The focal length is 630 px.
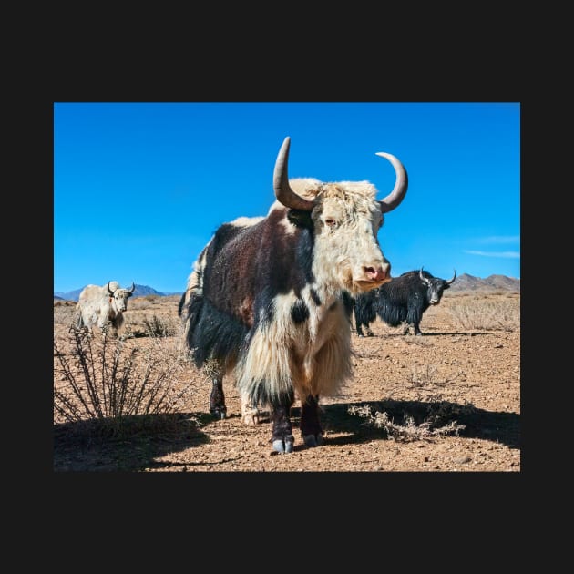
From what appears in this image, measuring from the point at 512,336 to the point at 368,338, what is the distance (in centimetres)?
319

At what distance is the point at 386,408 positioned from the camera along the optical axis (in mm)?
6676

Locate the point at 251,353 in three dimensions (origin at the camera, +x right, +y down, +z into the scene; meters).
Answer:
(-0.29, 0.56, 5.31)

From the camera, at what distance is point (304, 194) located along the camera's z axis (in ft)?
16.8

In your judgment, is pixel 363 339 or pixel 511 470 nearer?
pixel 511 470

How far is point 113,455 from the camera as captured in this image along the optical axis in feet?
17.0

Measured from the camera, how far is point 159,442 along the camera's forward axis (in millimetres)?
5633

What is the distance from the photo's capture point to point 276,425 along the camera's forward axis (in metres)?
5.37

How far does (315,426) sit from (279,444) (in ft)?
1.47

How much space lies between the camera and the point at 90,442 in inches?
215

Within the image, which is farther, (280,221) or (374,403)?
(374,403)

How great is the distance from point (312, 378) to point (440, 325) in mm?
13732

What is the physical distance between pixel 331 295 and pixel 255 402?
1172 mm

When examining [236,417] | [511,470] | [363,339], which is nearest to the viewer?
[511,470]

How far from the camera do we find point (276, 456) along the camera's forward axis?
5.16m

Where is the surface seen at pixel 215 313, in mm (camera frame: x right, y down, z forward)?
(-720, 271, 6395)

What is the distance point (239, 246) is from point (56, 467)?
2568 mm

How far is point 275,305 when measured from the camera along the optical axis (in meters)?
5.21

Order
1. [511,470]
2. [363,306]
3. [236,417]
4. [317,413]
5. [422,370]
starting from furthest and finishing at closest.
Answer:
[363,306], [422,370], [236,417], [317,413], [511,470]

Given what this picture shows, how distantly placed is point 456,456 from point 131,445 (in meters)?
2.72

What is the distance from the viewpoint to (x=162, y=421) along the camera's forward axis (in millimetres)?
5930

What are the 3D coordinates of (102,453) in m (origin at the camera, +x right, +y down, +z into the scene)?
(-1.52, 1.37, 5.24)

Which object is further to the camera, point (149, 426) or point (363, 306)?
point (363, 306)
